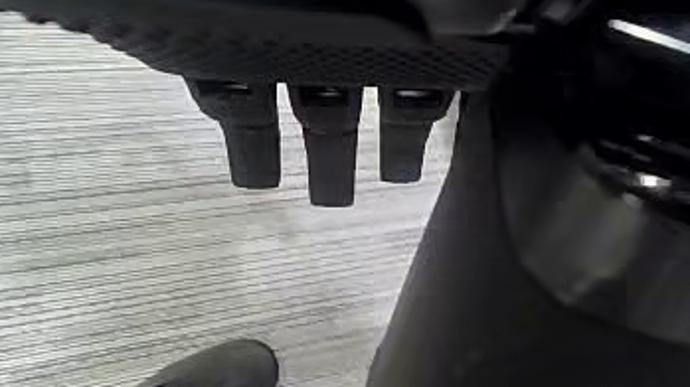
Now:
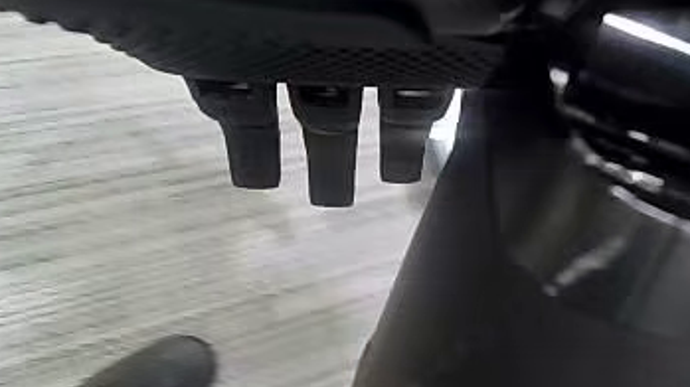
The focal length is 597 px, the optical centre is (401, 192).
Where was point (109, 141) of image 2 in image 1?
[201, 150]
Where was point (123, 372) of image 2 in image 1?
[197, 368]
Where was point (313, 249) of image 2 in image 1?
[377, 269]
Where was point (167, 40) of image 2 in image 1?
on the gripper
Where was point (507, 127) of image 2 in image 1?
on the gripper
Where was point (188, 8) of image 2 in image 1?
on the gripper
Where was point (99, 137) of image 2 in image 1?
[193, 145]
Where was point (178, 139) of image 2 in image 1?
hidden
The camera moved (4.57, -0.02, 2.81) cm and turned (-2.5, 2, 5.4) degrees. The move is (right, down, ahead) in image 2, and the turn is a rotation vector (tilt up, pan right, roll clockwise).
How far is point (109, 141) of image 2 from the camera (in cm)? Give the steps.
Match in image 1: (201, 150)
Lens distortion: small
Without the rotation = (201, 150) rotated by (2.5, -2, -5.4) degrees = (172, 143)
Parallax in x = 172 − 109 = 63 px
Pixels from centre = 172 − 401 = -229 px
Depth = (focal length × move right − pixels from centre × move ahead) / parallax = (597 × 4.57 − (-229) × 2.81) / 63 = (2728.29 − (-643.49)) / 63 = 3371.78 / 63 = 53.5 cm
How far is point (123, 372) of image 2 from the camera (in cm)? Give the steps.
Match in image 1: (197, 368)
Lens distortion: small
Without the rotation = (197, 368) rotated by (2.5, -2, -5.4) degrees = (193, 361)
Parallax in x = 193 − 123 = 70 px
Pixels from centre = 193 − 401 = -208 px
Depth = (focal length × move right − pixels from centre × move ahead) / parallax = (597 × 4.57 − (-208) × 2.81) / 70 = (2728.29 − (-584.48)) / 70 = 3312.77 / 70 = 47.3 cm
